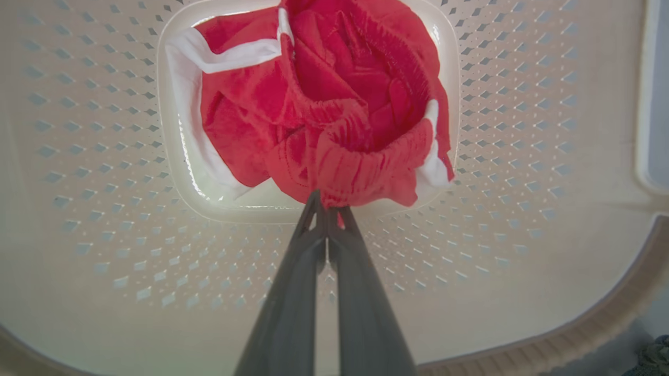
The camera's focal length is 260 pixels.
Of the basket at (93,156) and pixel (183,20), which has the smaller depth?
The basket at (93,156), it seems.
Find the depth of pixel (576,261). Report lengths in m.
0.131 m, roughly.
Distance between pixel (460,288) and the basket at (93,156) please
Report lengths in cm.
Best guess: 23.1 cm.
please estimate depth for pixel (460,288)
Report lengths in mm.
It's about 150 mm away.
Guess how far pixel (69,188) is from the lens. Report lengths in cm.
The camera is 13.3 cm from pixel (69,188).
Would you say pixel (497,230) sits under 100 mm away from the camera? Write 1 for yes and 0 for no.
0
